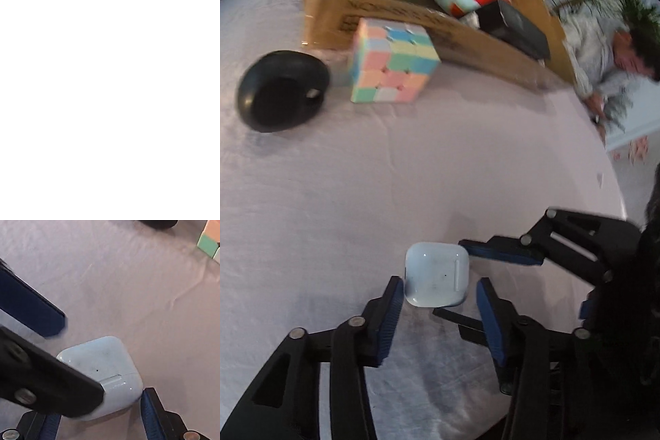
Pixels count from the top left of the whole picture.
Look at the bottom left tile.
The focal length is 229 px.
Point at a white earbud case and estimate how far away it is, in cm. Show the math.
Position in the image: (105, 372)
Endpoints: (89, 341), (112, 413)
Span in pixels = √((112 - 89)² + (413 - 341)²) = 76 px
Physical span ≈ 4.2 cm
Distance = focal length × physical span / span in pixels = 229 × 4.2 / 76 = 12.7 cm
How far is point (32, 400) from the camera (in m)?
0.078
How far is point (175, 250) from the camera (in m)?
0.177
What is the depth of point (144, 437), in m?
0.123
